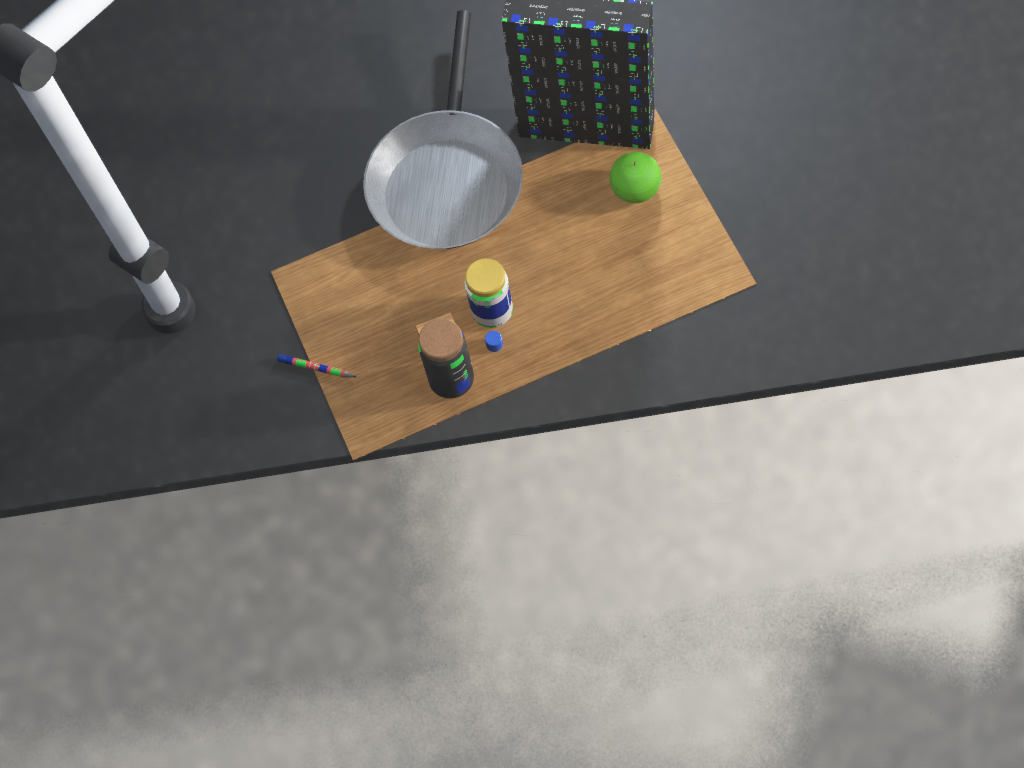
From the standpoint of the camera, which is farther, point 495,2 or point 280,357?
point 495,2

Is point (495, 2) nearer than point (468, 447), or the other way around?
point (495, 2)

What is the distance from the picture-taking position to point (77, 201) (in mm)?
2684

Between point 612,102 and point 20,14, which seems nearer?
point 612,102

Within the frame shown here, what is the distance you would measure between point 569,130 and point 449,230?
23.8 centimetres

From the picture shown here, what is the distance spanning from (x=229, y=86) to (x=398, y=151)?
1.032 feet

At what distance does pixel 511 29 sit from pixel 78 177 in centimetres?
63.2

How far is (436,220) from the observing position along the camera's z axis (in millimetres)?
2608

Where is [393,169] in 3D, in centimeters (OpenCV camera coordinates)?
(-18.1, -32.8, 265.1)

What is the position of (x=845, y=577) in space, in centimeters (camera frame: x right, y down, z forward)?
(62.4, 36.2, 324.8)

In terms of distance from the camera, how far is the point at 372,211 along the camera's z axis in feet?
8.452

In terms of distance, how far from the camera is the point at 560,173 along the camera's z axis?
2629 mm

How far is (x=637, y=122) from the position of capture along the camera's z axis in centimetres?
257.0

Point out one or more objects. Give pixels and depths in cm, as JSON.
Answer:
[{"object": "box", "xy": [582, 70], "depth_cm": 247.1}, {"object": "jar", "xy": [488, 293], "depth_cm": 243.1}]

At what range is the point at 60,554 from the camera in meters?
3.400

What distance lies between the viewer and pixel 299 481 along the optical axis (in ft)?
11.227

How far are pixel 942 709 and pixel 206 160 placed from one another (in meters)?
1.622

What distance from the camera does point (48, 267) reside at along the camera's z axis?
2639 mm
